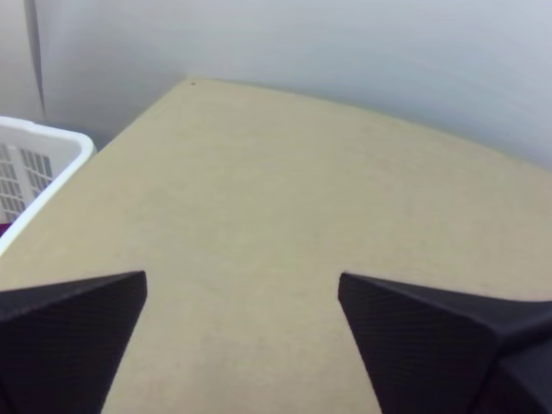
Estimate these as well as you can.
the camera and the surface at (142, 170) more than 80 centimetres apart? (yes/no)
no

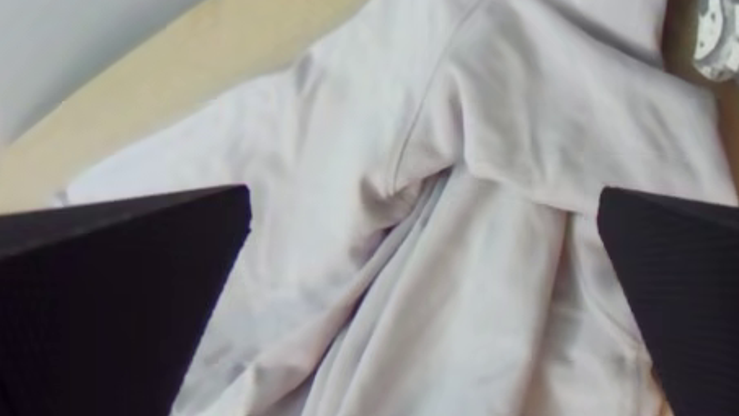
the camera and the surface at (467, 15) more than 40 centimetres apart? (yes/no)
no

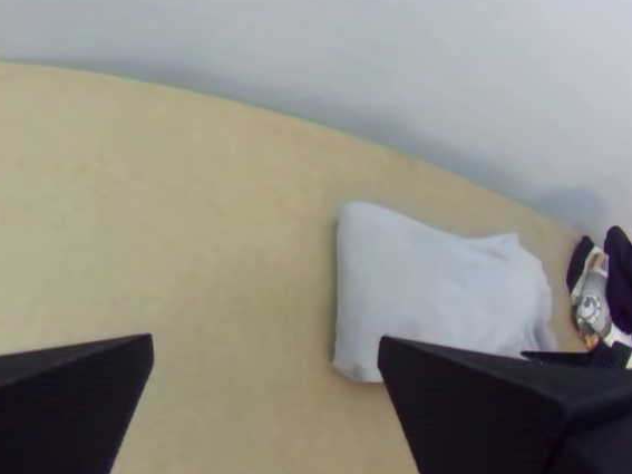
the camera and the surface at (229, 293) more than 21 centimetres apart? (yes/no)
yes

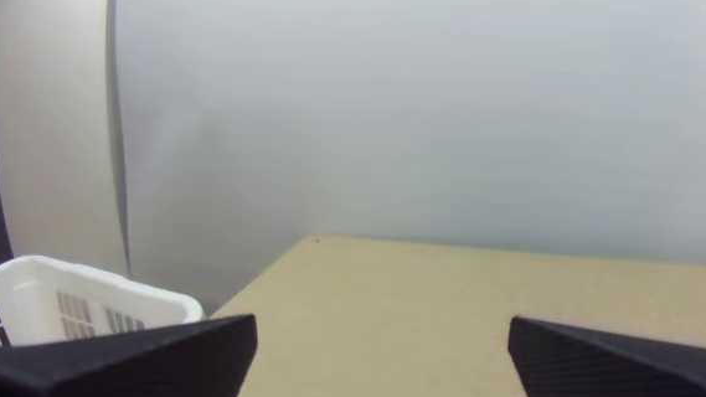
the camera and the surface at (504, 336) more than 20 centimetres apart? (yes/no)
yes

